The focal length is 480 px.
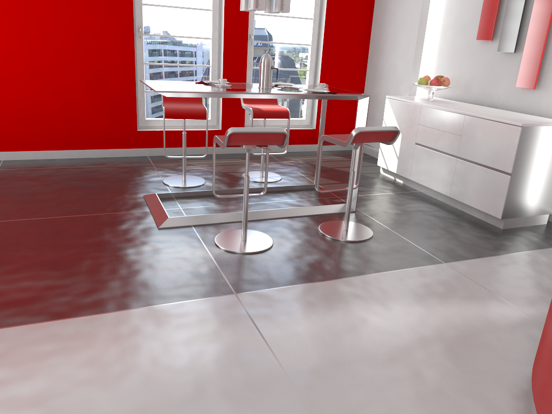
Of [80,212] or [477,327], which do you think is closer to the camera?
[477,327]

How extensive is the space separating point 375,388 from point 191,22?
185 inches

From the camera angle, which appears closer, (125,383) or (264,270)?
(125,383)

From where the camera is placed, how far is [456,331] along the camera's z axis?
2.47 meters

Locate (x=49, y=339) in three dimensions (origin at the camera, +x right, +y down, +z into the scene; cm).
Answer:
(-104, 61, 220)

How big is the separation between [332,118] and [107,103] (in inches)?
112

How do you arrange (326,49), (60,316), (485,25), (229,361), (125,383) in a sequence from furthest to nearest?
(326,49), (485,25), (60,316), (229,361), (125,383)

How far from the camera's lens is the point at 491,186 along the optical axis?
13.1ft

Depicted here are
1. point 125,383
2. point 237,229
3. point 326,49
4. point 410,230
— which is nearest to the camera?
point 125,383

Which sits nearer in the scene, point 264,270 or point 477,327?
point 477,327

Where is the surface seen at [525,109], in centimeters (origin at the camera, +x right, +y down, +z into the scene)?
(231, -91, 442)

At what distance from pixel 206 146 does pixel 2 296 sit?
7.71 feet

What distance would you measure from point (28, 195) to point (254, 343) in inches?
110

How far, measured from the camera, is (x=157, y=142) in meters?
5.63

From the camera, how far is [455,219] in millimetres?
4147

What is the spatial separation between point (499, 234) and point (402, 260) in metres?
1.11

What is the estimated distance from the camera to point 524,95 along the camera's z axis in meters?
4.43

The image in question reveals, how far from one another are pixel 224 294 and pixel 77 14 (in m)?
3.75

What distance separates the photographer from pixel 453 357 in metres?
2.26

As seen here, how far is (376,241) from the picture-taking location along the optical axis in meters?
3.57

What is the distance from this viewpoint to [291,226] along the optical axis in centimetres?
376

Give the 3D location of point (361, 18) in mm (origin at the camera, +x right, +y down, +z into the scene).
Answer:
(1099, -2416, 6113)

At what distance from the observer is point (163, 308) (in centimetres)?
251
